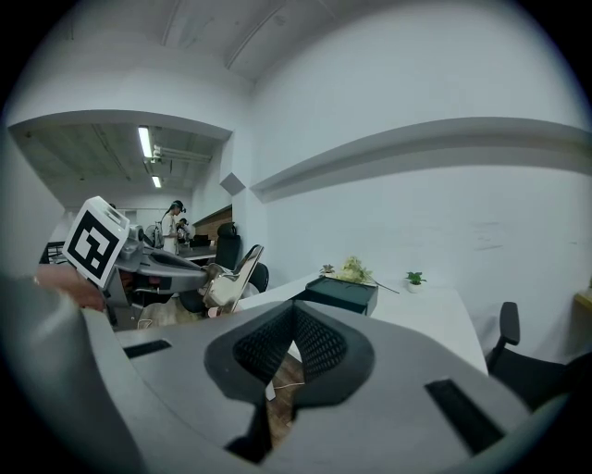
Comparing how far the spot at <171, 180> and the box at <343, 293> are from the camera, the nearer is the box at <343, 293>.
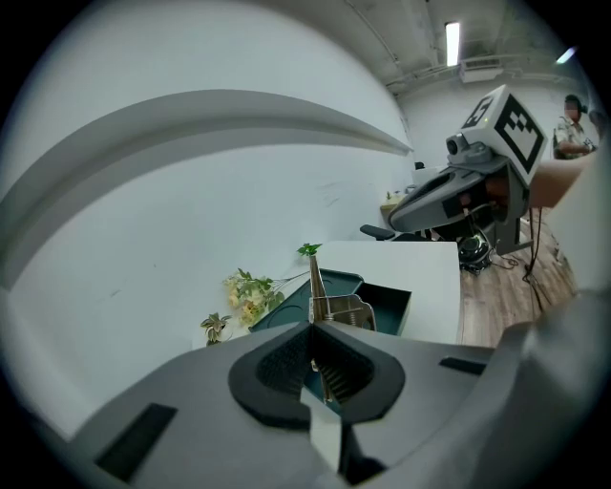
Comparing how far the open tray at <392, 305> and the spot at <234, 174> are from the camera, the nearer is the open tray at <392, 305>.
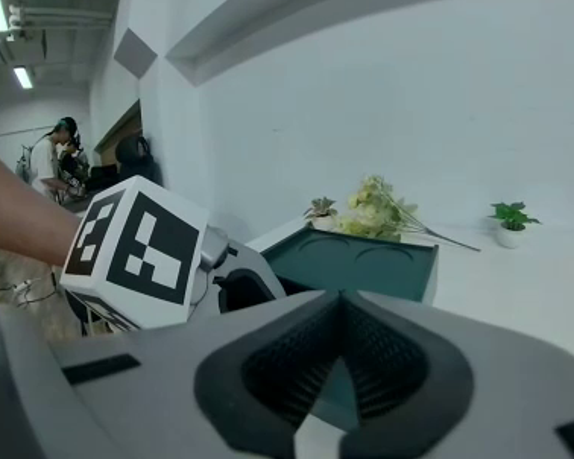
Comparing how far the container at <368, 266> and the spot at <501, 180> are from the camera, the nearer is the container at <368, 266>.
